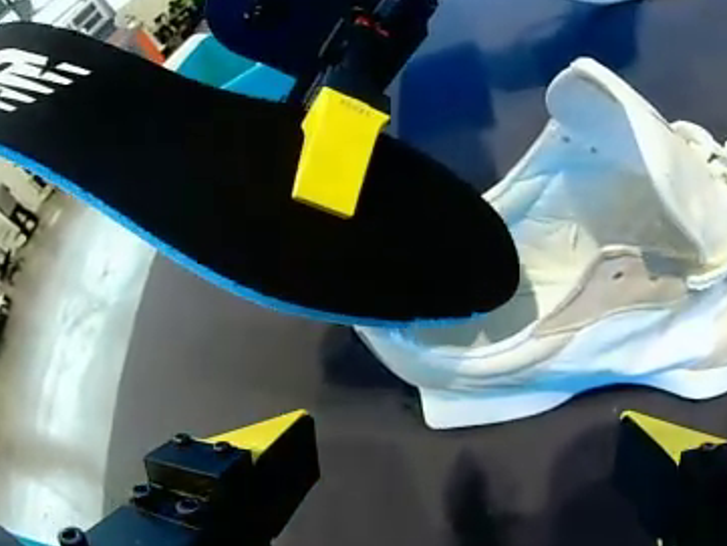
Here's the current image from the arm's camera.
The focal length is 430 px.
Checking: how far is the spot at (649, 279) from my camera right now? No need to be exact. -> 12 centimeters
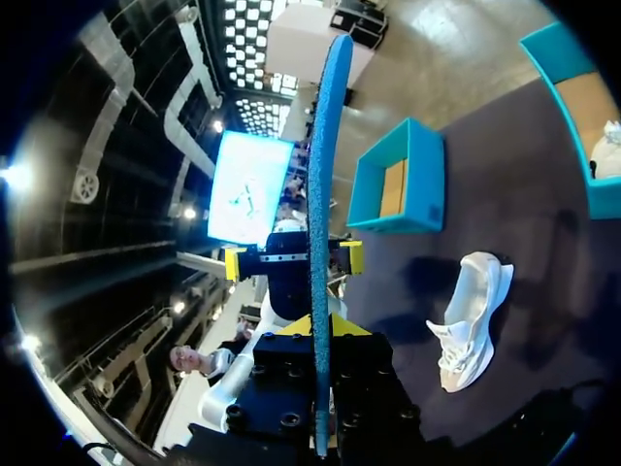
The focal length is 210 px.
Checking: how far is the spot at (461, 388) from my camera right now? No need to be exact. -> 25 centimeters
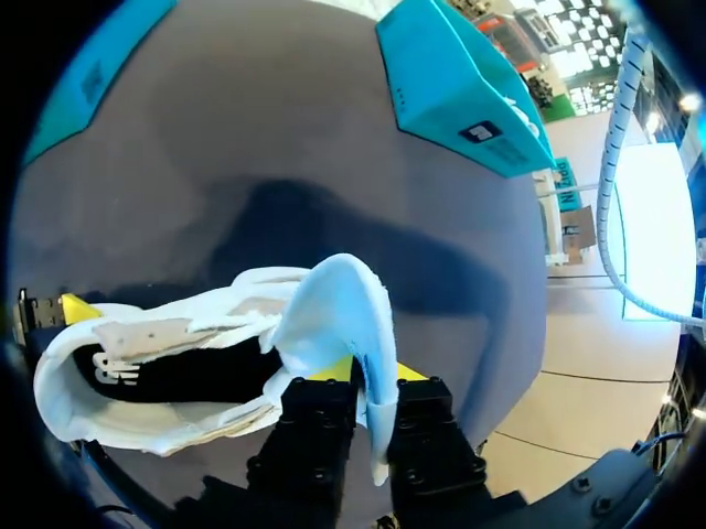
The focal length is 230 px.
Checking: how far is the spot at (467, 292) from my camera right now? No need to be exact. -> 34 centimeters
